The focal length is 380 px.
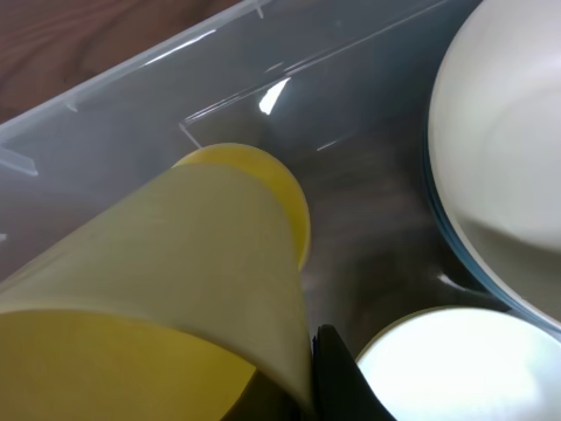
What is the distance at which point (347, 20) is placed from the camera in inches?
6.21

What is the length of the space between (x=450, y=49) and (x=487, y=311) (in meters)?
0.115

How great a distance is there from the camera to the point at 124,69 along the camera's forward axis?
145 millimetres

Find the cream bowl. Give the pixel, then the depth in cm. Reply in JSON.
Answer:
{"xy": [555, 152], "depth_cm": 20.3}

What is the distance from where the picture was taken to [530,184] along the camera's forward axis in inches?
8.07

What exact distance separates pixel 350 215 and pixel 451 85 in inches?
4.16

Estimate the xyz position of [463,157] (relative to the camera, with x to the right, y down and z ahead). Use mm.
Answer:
(104, -30, 210)

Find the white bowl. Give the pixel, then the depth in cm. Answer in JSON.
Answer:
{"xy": [472, 368], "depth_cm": 20.1}

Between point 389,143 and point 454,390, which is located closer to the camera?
point 454,390

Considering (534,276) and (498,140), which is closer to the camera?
(534,276)

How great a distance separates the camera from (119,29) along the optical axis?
0.317 meters

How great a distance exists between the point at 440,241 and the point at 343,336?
0.086 meters

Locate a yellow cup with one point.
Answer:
(157, 291)

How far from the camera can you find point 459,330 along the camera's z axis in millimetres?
185

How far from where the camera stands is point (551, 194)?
20.2cm

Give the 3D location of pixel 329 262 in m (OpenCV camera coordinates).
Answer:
(0.032, 0.034, 0.249)

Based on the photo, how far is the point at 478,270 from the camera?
0.153m

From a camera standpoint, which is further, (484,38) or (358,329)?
(358,329)

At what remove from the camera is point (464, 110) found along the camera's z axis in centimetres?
20.0

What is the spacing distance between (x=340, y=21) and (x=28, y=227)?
0.553 feet
